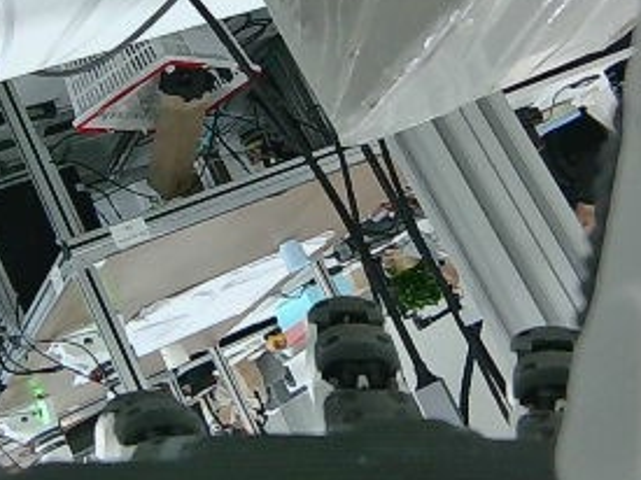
Q: What's the range from the camera to the spot at x=632, y=383?
A: roughly 4.0 inches
Q: What's the range from the camera to the spot at x=178, y=273?
A: roughly 110.4 inches
Q: What's the range from the camera to the spot at x=231, y=462?
A: roughly 5.0 inches
